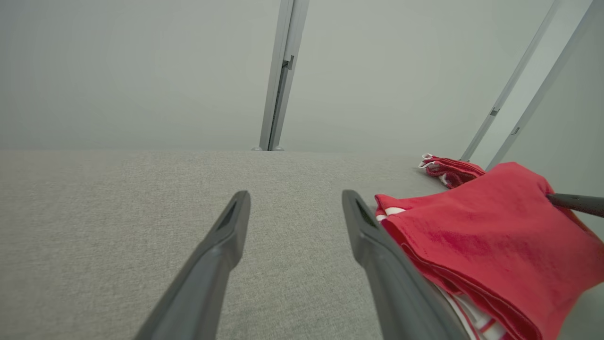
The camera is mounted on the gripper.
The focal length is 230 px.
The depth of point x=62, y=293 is 14 centimeters.
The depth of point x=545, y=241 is 21 centimeters.
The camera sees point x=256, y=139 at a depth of 67 centimeters.
